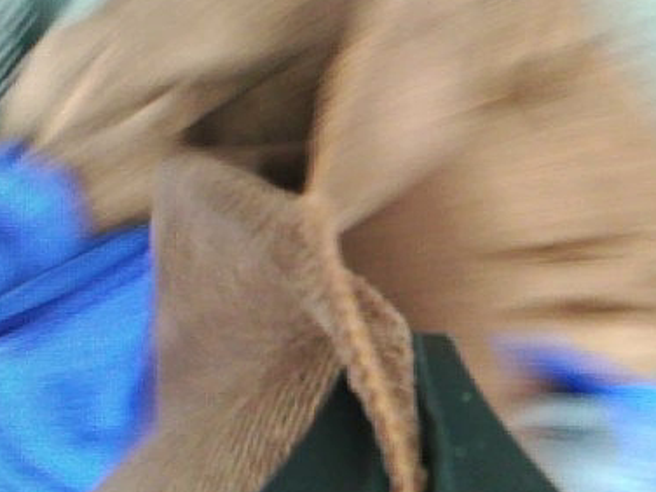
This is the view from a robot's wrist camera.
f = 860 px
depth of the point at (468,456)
8.7 cm
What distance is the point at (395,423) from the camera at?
9.4 cm
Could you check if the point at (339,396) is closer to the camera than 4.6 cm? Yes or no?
no
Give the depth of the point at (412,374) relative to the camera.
10.4 cm
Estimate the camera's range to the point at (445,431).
9.1 cm
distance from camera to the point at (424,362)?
10.8 cm
